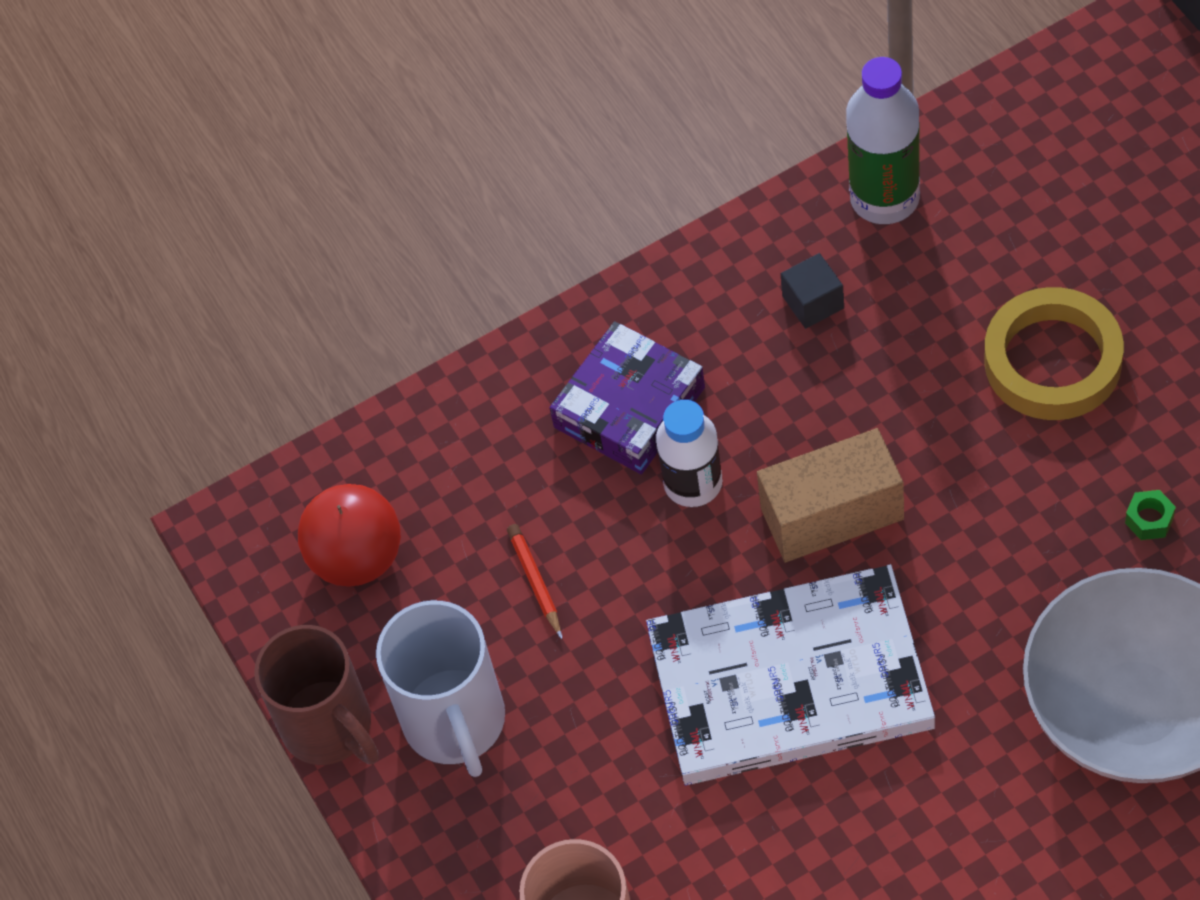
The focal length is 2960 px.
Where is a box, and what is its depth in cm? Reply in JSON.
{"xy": [831, 495], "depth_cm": 220.7}
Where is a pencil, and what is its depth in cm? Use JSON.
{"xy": [534, 576], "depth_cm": 225.6}
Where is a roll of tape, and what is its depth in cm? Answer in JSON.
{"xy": [1061, 310], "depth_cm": 231.9}
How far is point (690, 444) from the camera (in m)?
2.21
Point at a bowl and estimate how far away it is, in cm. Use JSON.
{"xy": [1121, 674], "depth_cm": 217.4}
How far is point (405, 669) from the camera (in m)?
2.19
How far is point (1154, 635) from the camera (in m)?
2.18
